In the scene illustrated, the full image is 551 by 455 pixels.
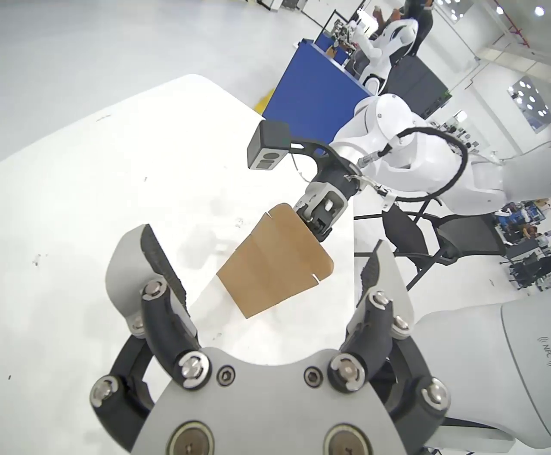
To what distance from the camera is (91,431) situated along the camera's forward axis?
0.162 metres

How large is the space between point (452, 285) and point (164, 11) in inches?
192.72

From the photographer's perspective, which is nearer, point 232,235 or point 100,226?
point 100,226

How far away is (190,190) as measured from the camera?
1.169 ft

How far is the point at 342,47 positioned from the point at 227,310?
306.9 centimetres

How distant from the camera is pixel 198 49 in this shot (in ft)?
7.196

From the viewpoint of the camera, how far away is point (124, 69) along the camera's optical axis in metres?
1.448

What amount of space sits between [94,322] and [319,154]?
33.7 cm

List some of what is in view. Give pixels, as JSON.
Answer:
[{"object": "black chair", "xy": [431, 235]}]

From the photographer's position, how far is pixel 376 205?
94.46 inches

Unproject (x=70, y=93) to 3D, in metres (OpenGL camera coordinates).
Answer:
(-1.181, 0.834, -1.120)

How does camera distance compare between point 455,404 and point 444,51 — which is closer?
point 455,404

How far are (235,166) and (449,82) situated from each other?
25.862 feet

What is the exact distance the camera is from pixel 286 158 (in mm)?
569

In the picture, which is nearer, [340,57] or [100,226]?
[100,226]

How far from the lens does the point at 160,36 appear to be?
194.6 cm

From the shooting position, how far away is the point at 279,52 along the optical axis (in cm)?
377.7

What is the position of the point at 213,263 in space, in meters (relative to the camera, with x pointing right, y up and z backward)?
(-0.082, -0.046, -0.311)
